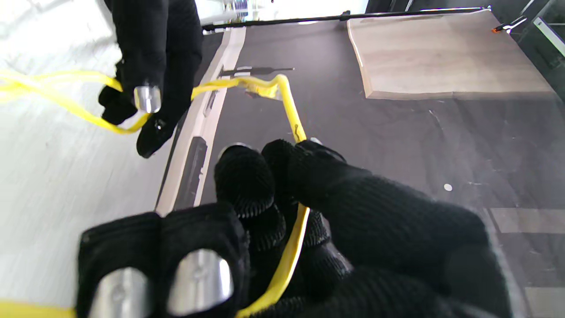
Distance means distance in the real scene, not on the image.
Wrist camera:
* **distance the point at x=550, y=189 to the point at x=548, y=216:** 7 centimetres.
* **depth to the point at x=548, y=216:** 51 centimetres.
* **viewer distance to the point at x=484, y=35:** 88 centimetres.
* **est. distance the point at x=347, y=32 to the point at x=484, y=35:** 50 centimetres.
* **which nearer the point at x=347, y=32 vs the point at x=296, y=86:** The point at x=296, y=86.
